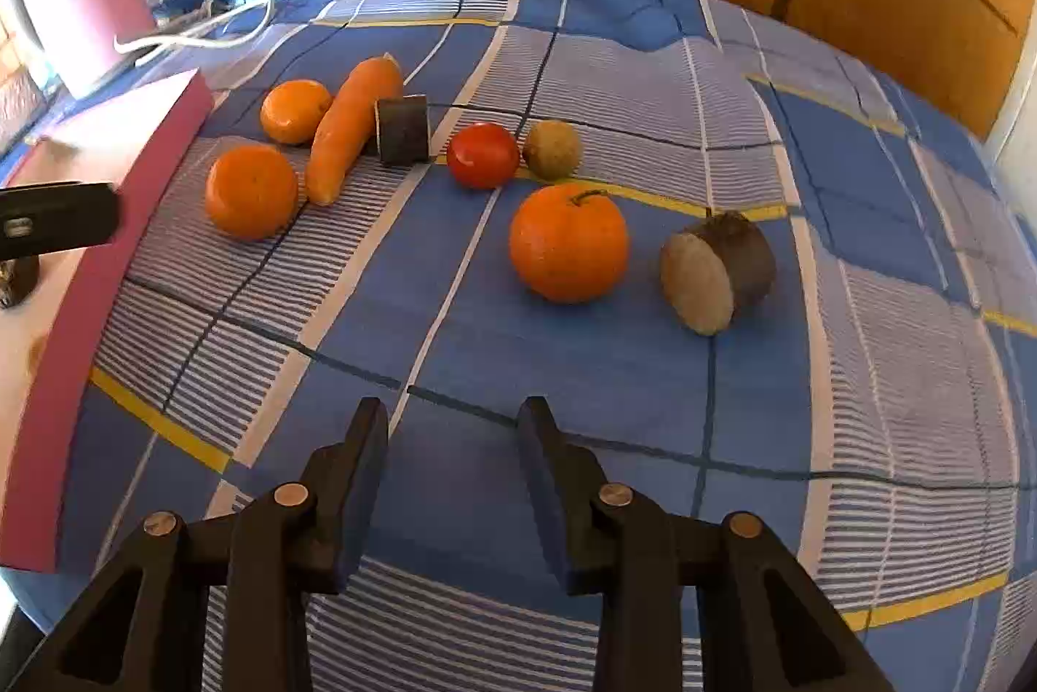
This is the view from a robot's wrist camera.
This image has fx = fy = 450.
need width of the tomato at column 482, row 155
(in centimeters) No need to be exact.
Around 3 centimeters across.
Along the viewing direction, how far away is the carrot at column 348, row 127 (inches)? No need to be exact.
Around 8 inches.
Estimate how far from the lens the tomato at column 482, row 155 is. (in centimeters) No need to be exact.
Looks like 17 centimeters.
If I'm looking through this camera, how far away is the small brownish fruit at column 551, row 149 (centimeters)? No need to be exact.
About 18 centimeters from the camera.
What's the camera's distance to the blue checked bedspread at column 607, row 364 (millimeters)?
About 134 millimeters.
